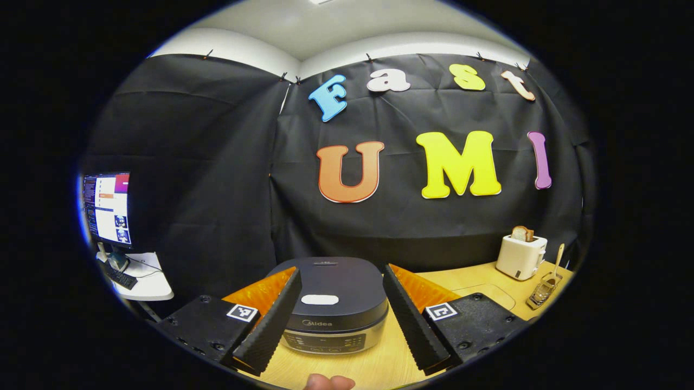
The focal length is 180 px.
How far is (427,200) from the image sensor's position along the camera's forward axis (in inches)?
23.44

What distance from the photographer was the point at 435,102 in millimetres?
578

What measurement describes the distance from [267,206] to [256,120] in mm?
555

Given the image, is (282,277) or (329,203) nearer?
(282,277)

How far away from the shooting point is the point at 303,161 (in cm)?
81.0

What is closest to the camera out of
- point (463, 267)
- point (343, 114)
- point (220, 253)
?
point (463, 267)

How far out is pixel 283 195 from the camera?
80.3 cm

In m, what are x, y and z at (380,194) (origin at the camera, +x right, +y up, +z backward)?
(0.132, 0.011, -0.668)

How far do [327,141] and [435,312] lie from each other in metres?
0.848

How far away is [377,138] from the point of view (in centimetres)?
70.2

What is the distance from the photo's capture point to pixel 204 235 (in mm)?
559

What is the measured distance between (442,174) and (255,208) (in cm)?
84.8

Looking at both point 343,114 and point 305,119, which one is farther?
point 305,119

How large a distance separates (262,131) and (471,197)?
1.073m

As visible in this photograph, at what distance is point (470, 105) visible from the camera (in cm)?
49.8

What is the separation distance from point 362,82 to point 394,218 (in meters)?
0.841

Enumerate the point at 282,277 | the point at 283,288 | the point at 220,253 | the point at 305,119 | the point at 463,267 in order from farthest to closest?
the point at 305,119
the point at 220,253
the point at 463,267
the point at 282,277
the point at 283,288

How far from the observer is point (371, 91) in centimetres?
72.8

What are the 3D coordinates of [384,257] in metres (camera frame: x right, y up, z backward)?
(0.151, -0.276, -0.643)

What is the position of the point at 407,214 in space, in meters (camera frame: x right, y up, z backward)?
(0.231, -0.075, -0.618)

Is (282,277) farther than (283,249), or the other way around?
(283,249)

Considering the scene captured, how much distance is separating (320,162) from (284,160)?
202 mm

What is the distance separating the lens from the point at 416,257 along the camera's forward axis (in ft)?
1.973
